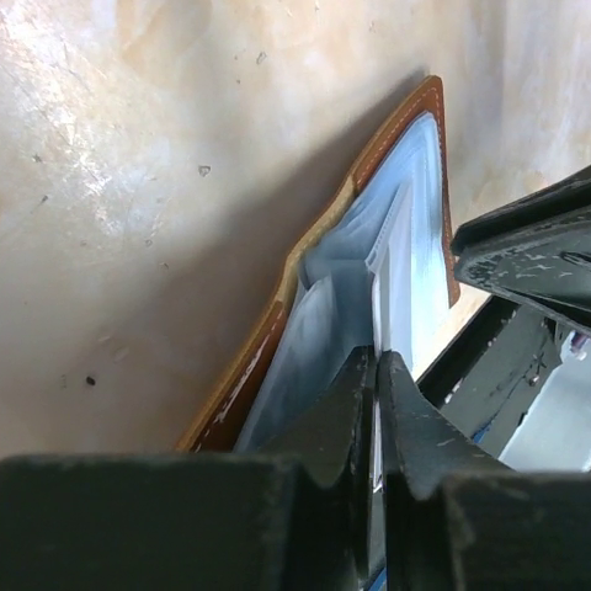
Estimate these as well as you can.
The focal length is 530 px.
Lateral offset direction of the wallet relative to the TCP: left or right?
Easy: left.
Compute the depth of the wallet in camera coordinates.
Roughly 0.13 m from the viewpoint.
